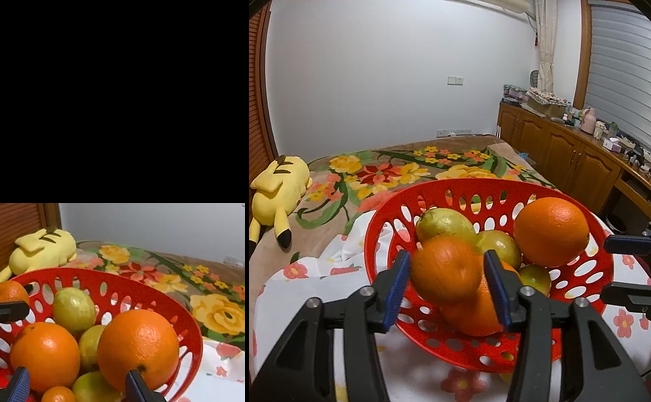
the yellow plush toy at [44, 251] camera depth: 900 mm.
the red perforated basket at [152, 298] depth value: 267 mm.
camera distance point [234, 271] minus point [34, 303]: 870 mm.
